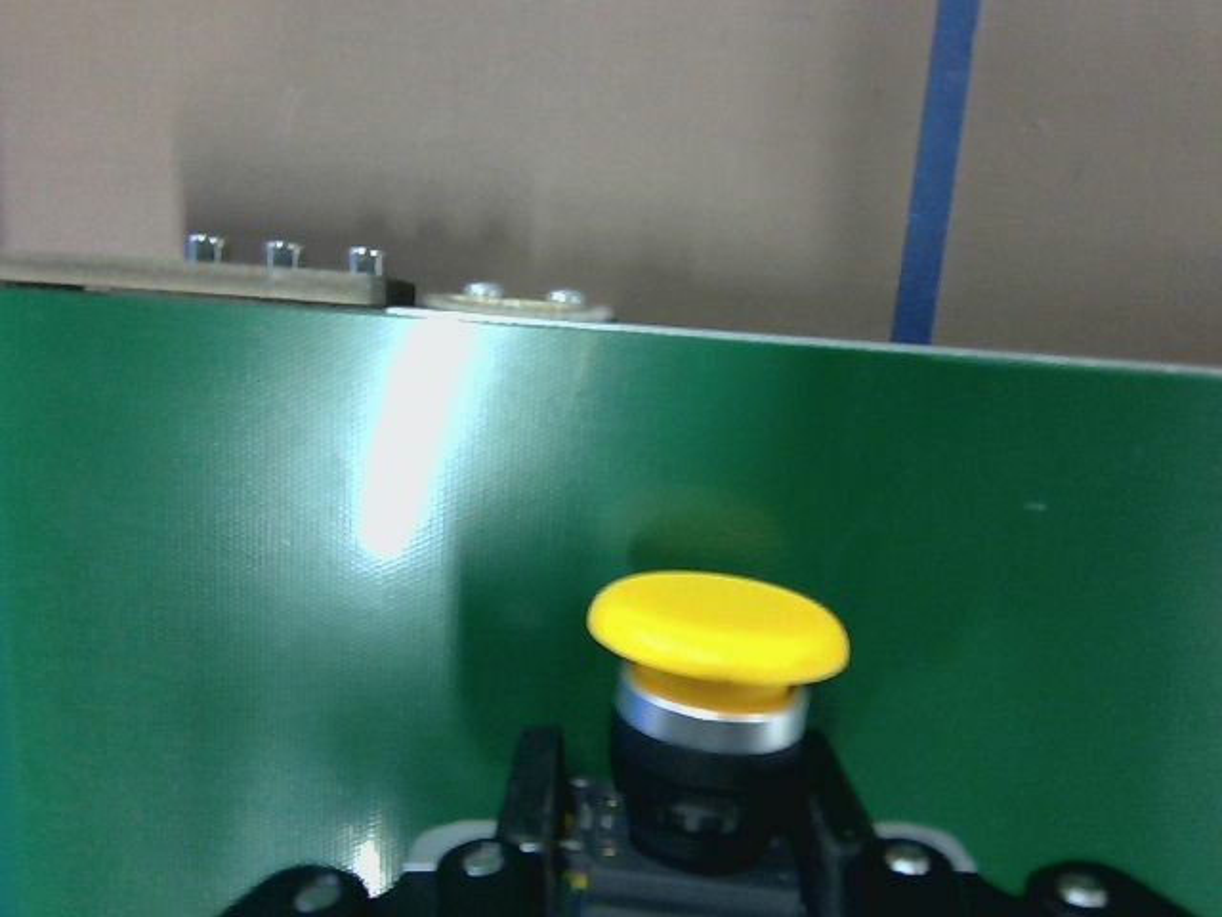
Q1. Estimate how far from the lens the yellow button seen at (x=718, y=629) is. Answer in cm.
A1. 13.8

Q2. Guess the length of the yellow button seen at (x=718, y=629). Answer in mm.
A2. 42

